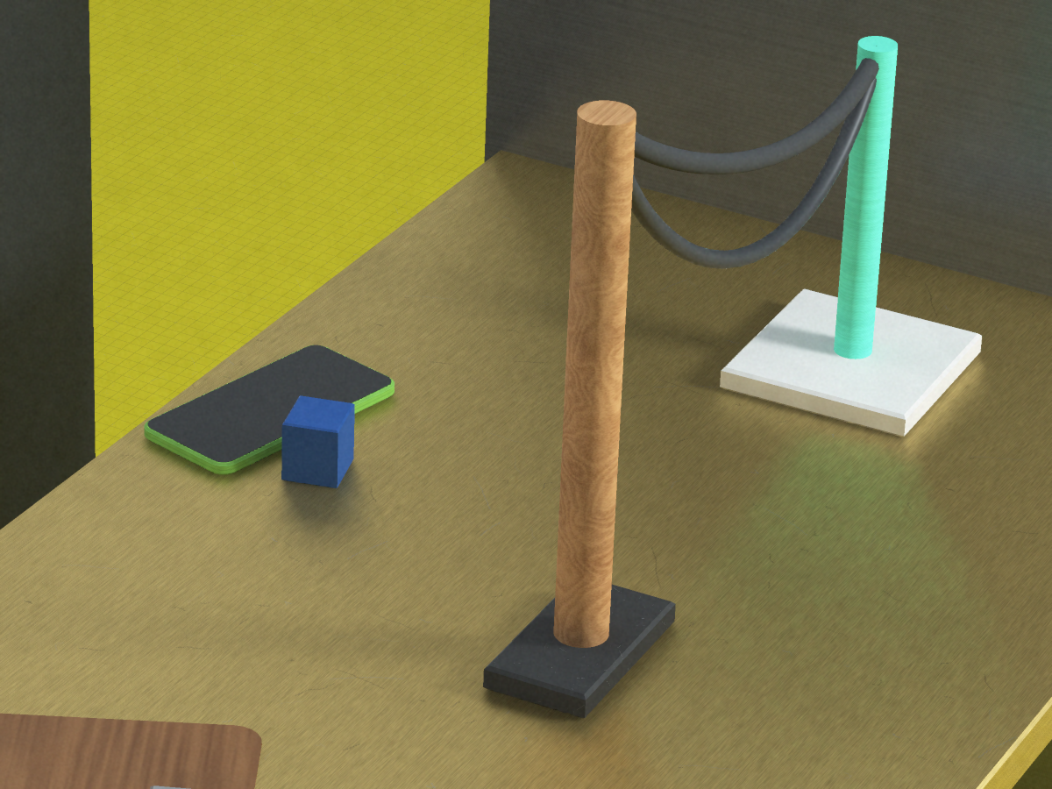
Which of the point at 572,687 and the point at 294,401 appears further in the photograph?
the point at 294,401

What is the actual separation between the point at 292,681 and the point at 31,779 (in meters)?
0.163

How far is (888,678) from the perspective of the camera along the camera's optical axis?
7.595 ft

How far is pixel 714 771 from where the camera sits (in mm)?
2231

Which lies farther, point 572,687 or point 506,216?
point 506,216

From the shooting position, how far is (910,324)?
264.1 centimetres

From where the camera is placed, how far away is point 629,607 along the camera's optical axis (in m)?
2.340

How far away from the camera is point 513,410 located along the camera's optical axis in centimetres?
256.0

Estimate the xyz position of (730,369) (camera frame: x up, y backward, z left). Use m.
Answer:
(0.015, -2.584, -0.122)

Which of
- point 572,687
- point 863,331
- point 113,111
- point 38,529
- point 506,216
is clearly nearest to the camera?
point 572,687

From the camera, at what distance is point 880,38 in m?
2.521

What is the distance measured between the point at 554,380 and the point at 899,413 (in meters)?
0.209

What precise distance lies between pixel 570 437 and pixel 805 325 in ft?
1.378

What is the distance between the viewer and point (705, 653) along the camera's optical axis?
2331mm

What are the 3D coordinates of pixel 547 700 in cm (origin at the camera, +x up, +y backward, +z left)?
(-16.1, -227.4, -1.1)

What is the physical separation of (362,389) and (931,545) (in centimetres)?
35.7

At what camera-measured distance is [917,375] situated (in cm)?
258.4
